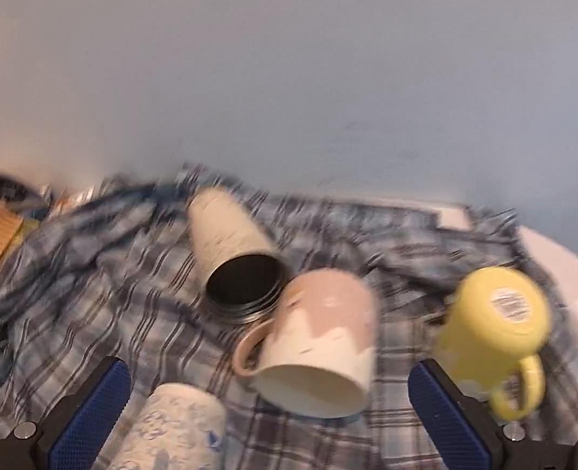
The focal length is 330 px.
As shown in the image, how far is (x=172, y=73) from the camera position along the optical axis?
0.398 meters

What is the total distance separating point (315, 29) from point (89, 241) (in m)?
0.401

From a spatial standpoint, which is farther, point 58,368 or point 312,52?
point 312,52

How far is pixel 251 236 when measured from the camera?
297mm

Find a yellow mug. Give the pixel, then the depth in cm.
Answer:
[494,330], 19.1 cm

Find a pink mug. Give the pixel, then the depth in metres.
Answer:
(317, 340), 0.201 metres

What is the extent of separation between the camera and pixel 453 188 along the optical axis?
44.8cm

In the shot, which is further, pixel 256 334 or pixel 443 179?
pixel 443 179

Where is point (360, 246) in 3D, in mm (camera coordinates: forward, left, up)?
(381, -83, -13)

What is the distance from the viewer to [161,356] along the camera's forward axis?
0.922 feet

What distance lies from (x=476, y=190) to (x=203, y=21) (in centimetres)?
44.8

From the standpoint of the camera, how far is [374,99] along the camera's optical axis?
0.392m

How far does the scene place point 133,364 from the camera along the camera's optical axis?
0.266 m

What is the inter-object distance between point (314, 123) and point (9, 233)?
0.507 meters

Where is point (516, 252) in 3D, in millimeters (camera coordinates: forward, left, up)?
(325, -270, -14)

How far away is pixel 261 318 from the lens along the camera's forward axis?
1.019ft

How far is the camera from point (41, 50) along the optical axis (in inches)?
14.39

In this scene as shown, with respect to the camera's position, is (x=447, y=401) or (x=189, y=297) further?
(x=189, y=297)

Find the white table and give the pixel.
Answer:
[561, 265]

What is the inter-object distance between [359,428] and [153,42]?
500mm
